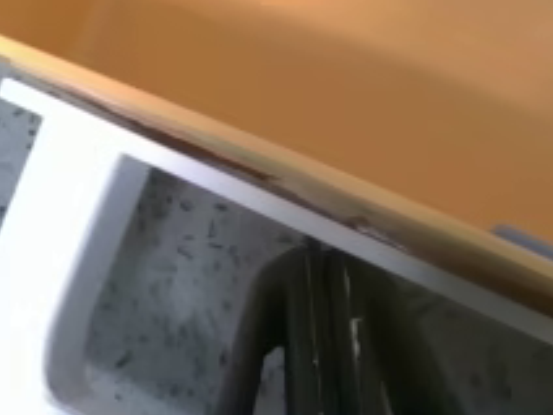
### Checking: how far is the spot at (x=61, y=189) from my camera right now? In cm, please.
It's about 20.5 centimetres away.

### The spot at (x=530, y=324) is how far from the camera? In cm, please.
The depth is 16.1 centimetres.

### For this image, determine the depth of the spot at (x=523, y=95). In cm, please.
20.1 centimetres from the camera.

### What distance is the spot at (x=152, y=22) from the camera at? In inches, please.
Roughly 8.5 inches from the viewpoint.

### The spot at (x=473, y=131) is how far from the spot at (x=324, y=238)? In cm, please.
Estimated: 6.1 centimetres.

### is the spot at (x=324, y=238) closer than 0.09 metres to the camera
nope

